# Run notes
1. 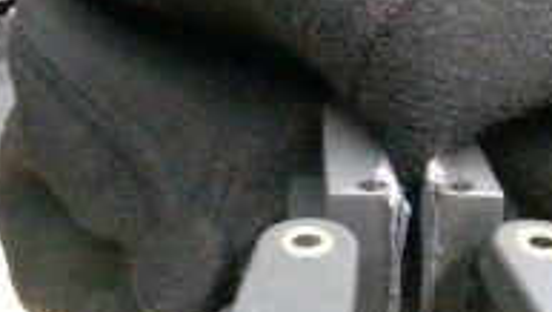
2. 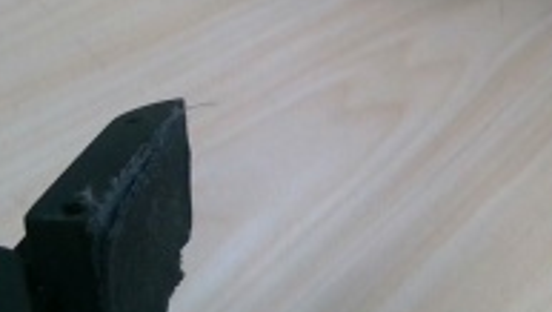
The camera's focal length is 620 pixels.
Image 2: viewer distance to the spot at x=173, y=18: 25.6 centimetres.
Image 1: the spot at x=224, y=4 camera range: 10.5 centimetres.
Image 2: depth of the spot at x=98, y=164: 8.2 centimetres.
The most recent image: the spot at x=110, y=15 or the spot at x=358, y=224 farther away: The spot at x=110, y=15.
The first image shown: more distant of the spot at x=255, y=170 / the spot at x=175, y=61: The spot at x=175, y=61.
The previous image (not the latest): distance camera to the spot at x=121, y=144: 12.6 centimetres.
